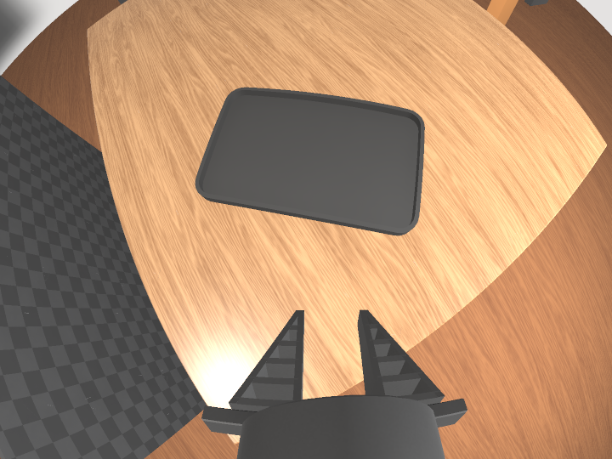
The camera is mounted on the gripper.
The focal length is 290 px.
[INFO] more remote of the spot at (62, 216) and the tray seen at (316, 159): the spot at (62, 216)
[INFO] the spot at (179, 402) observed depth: 54.9 cm
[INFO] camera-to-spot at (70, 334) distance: 37.1 cm
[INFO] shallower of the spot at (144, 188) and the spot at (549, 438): the spot at (144, 188)
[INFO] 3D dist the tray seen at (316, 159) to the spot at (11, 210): 58.1 cm
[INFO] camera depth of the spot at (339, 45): 34.8 cm
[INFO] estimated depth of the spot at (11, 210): 34.0 cm
